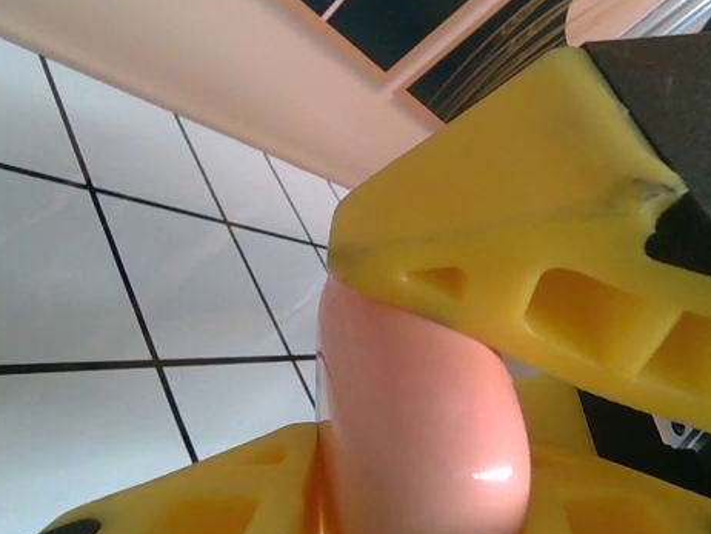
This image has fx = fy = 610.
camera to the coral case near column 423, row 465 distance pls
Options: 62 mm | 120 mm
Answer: 62 mm
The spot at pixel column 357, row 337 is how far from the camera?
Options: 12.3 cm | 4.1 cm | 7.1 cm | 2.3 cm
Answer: 7.1 cm
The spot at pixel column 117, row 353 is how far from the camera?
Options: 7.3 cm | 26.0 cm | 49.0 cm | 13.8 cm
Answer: 26.0 cm
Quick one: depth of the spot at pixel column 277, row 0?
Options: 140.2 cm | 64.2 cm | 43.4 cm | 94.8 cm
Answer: 43.4 cm
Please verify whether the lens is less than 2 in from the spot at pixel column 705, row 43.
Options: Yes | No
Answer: No
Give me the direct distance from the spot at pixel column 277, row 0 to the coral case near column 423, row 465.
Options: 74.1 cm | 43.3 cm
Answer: 43.3 cm
